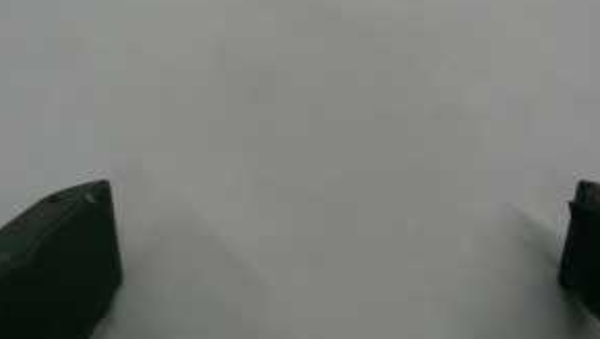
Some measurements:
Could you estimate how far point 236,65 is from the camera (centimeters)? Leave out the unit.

12.1

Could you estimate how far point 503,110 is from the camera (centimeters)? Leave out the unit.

11.5

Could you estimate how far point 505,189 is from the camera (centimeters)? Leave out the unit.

10.5

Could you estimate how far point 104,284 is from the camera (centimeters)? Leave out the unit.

8.2

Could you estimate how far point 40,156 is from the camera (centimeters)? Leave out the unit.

10.9

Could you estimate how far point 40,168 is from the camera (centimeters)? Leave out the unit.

10.8

